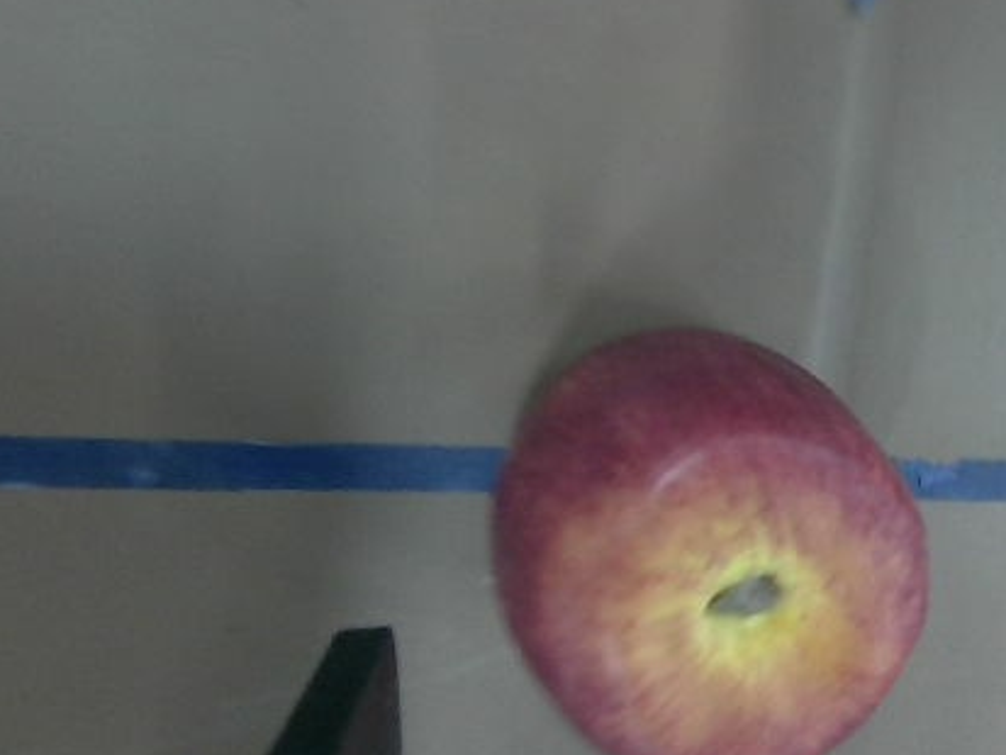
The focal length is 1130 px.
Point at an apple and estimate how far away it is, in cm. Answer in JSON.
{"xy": [649, 549], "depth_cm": 20.8}
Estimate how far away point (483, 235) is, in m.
0.242
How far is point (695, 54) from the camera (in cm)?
24.6
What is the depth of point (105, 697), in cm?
24.1
